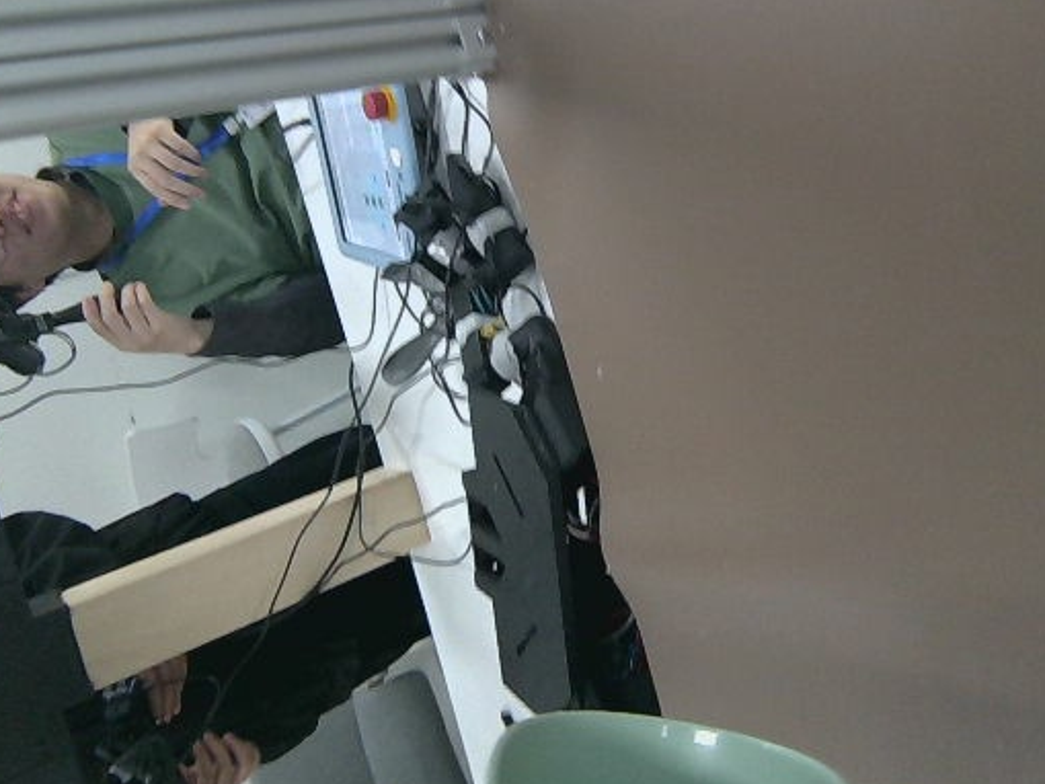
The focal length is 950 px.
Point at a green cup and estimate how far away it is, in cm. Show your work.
Position in the image: (561, 760)
Opposite edges: (491, 761), (818, 761)
Size in pixels = 818 − 491 = 327 px
True size ≈ 6.5 cm
Distance = focal length × true size ÷ size in pixels = 950 × 6.5 ÷ 327 = 18.9 cm
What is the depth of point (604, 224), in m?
0.56
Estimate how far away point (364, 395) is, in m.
1.27
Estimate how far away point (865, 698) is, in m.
0.49
